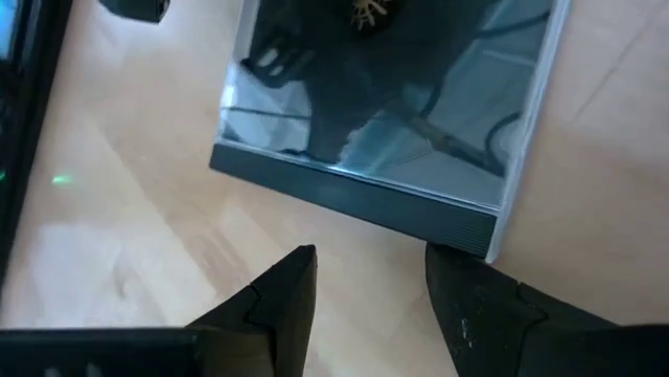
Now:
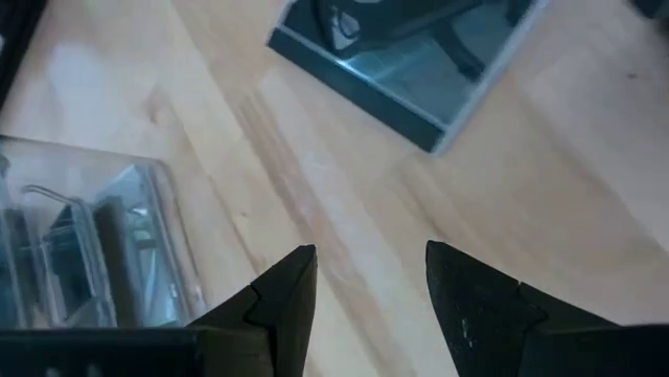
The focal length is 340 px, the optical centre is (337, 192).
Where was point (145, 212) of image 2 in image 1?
out of view
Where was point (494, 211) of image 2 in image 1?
hidden
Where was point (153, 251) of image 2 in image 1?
out of view
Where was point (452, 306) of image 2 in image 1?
on the gripper
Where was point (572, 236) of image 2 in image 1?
out of view
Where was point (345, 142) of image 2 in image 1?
[342, 268]
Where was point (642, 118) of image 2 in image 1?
out of view
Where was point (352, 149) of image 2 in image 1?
[355, 275]
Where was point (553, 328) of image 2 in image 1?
on the gripper
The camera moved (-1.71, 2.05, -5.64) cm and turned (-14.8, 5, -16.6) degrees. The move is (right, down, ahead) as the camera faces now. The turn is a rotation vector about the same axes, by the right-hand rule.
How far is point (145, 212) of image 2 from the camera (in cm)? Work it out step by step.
In image 1: out of view, so can't triangulate
Estimated depth ≈ 26.9 cm
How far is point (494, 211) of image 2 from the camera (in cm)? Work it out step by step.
In image 1: hidden, so can't triangulate
Estimated depth ≈ 15.0 cm
